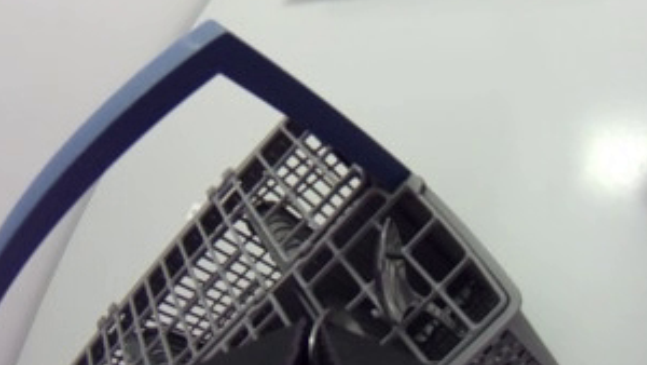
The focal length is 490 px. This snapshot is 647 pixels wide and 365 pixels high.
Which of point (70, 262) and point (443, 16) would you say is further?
point (70, 262)

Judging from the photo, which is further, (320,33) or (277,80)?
(320,33)

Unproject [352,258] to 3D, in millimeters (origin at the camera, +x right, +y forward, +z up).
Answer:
(10, 171, -27)

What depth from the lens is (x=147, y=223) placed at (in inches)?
19.82

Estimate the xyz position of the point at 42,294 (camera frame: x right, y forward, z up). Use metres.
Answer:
(-0.398, 0.597, -0.154)

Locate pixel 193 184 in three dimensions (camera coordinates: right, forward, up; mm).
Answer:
(-132, 484, -1)

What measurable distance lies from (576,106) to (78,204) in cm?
62.0

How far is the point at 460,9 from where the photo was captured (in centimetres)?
38.4

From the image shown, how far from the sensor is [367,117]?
38.3 centimetres

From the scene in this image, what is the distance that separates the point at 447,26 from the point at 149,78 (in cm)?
31.9

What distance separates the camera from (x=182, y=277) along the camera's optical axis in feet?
0.75

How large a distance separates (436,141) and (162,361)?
8.85 inches

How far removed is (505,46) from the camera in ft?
1.10

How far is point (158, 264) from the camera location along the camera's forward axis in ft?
0.78

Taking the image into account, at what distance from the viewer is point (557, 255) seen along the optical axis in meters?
0.24

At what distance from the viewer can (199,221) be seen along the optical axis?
0.769ft

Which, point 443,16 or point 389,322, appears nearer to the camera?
point 389,322

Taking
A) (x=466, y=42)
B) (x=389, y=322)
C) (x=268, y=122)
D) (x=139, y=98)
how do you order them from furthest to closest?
1. (x=268, y=122)
2. (x=466, y=42)
3. (x=389, y=322)
4. (x=139, y=98)

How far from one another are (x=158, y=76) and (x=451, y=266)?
0.342 ft

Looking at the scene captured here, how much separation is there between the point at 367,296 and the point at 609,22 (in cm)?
27.4

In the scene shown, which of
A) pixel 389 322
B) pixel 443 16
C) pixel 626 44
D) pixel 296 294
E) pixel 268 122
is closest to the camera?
pixel 389 322

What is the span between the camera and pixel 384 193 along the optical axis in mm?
172

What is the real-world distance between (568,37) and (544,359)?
22.9 cm
